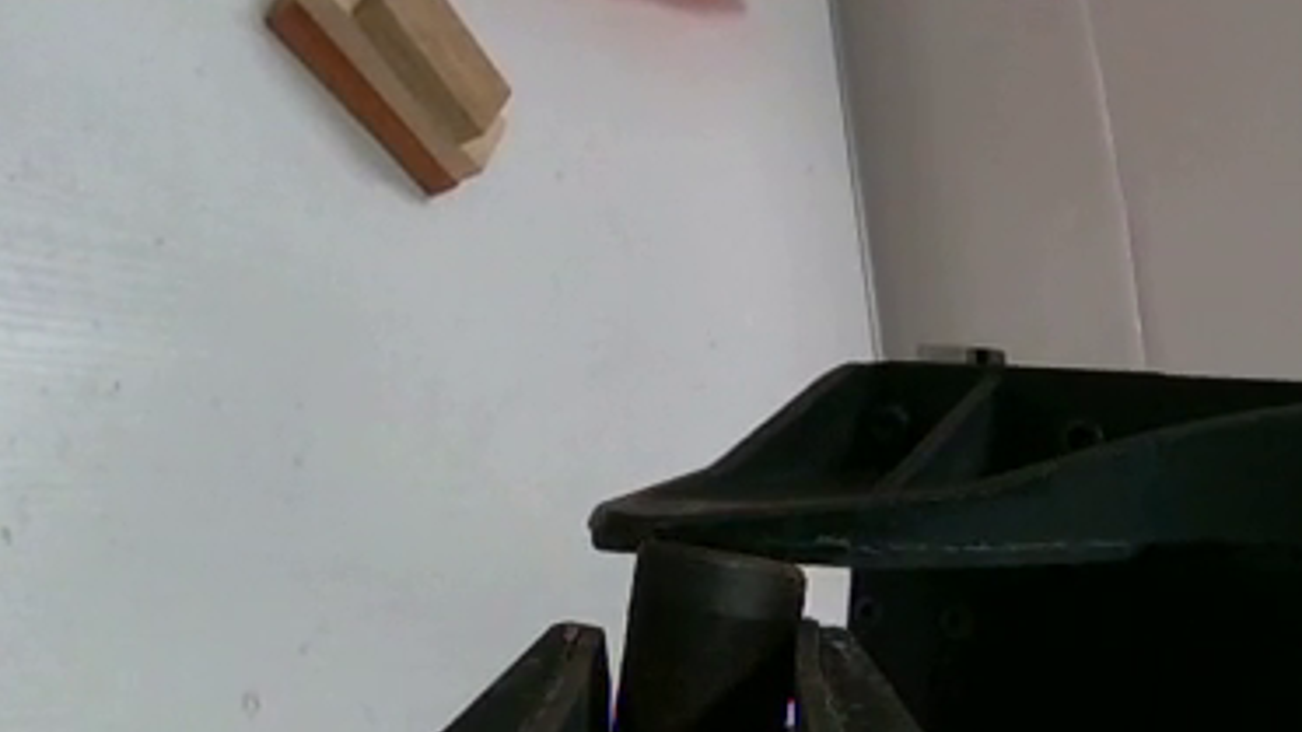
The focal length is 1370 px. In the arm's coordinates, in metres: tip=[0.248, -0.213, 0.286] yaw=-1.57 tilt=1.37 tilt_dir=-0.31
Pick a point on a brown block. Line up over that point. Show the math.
Brown block: pixel (386, 68)
Going straight down, the gripper lands at: (695, 648)
Gap right in the image ≈ 0.152 m (measured in the arm's xy plane; from this camera angle, the point appears left of the landing spot)
Gap up in the image ≈ 0.261 m
Image right, in the arm's axes = (cos(yaw), sin(yaw)) = (cos(-1.57), sin(-1.57)) = (0.001, -1.000)
Image up, in the arm's axes = (-sin(yaw), cos(yaw)) = (1.000, 0.001)
Move = gap right * image right + gap up * image up = 0.152 * (0.001, -1.000) + 0.261 * (1.000, 0.001) = (0.261, -0.152) m
Goal = tip + move = (0.248, -0.213) + (0.261, -0.152) = (0.509, -0.365) m
Length of the move = sqrt(0.261^2 + (-0.152)^2) = 0.302 m
Lined up already (within 0.02 m)? 0.302 >= 0.02, so no
